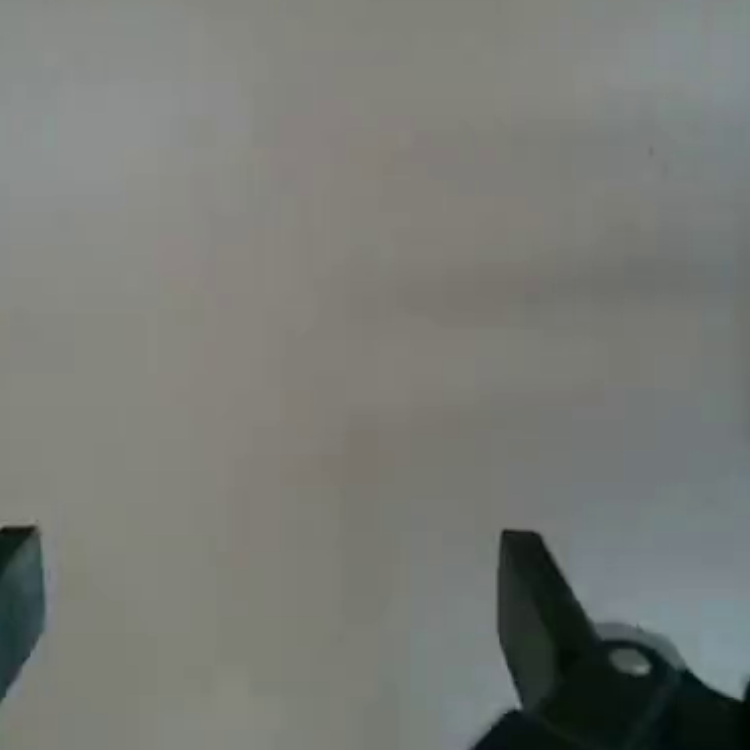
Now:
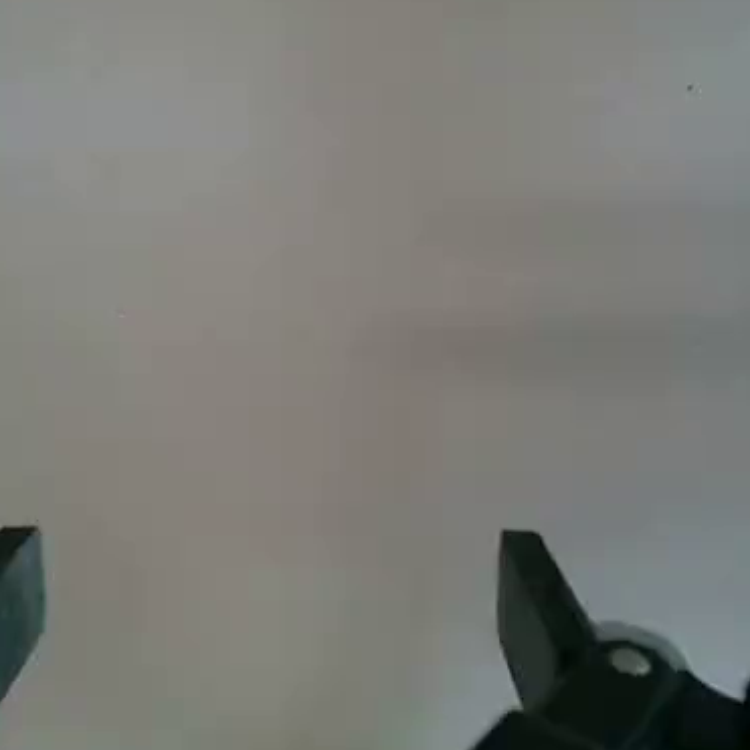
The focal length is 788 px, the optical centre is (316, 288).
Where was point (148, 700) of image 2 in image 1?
out of view
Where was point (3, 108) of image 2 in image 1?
out of view
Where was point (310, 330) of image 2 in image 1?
[252, 434]
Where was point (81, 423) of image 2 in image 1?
hidden
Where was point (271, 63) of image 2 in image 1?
[188, 150]
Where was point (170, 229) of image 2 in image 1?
[91, 336]
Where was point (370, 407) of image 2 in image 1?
[324, 511]
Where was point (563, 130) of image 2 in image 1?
[514, 204]
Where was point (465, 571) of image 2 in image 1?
[439, 673]
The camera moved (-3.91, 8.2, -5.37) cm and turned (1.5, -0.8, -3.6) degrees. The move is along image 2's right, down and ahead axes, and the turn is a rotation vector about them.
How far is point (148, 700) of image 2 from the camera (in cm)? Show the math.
Same point in image 1: out of view, so can't triangulate
Depth ~ 65.7 cm
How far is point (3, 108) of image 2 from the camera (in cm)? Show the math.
Same point in image 1: out of view, so can't triangulate
Depth ~ 58.0 cm
